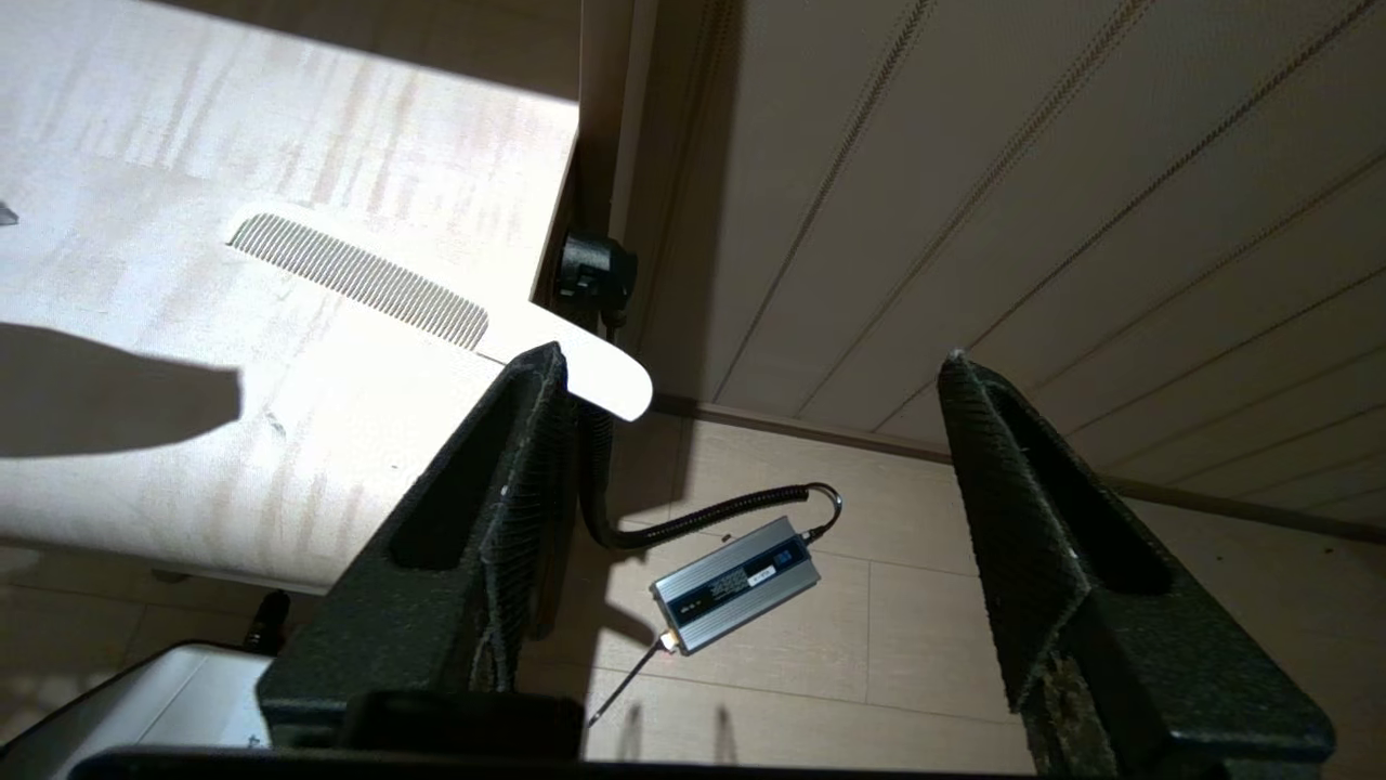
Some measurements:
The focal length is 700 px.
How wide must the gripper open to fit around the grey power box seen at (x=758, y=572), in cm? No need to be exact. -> 12 cm
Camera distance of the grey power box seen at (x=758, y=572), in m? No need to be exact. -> 1.09 m
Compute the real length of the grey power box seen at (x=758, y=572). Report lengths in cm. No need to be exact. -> 24 cm
